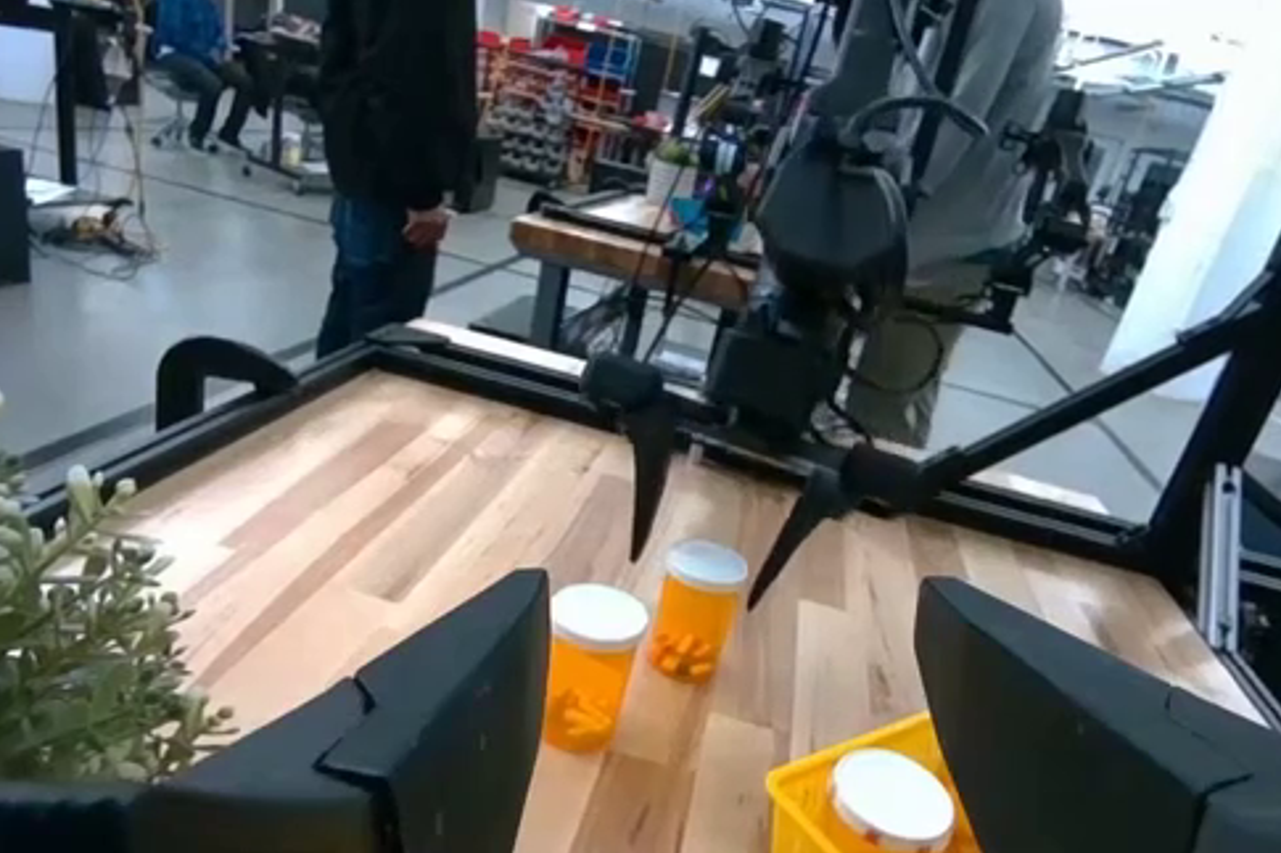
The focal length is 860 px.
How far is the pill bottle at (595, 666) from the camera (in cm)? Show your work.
Real span ~ 7.5 cm
Edge pixels: (591, 749), (599, 588)
Span in the image = sqrt((599 - 591)**2 + (749 - 588)**2) = 161 px
Distance = focal length * real span / span in the image = 860 * 7.5 / 161 = 40.1 cm
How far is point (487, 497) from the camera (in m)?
0.606
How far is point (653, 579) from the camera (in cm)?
55.6
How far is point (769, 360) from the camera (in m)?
0.434
